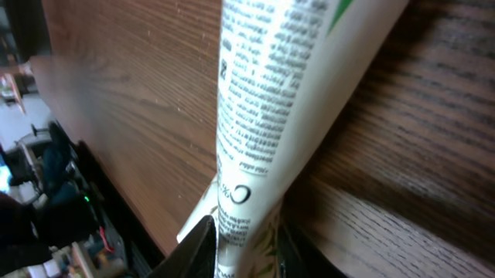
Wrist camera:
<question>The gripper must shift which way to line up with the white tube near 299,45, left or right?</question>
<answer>Right.</answer>
